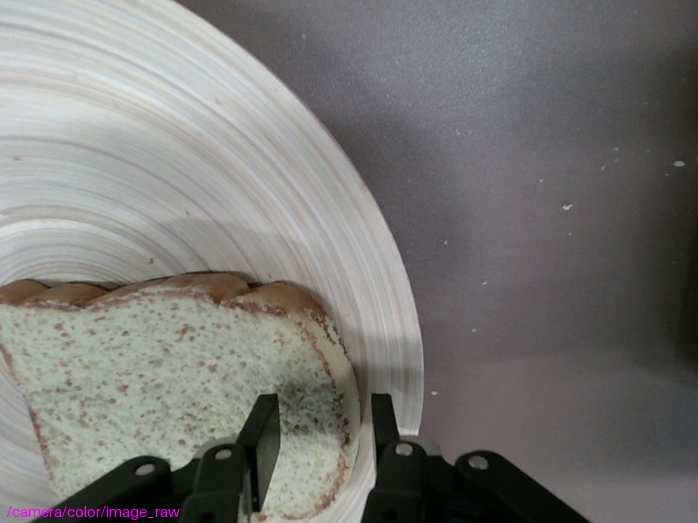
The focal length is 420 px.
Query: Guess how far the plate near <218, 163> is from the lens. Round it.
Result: About 15 centimeters from the camera.
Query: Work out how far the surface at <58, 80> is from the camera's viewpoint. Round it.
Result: That's 14 centimeters.
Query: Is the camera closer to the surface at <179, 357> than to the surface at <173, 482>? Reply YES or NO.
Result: NO
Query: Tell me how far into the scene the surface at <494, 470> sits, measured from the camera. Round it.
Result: Approximately 10 centimeters.
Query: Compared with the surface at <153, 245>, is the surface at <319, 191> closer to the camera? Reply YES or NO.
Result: YES
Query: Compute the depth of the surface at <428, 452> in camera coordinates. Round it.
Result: 12 centimeters from the camera.
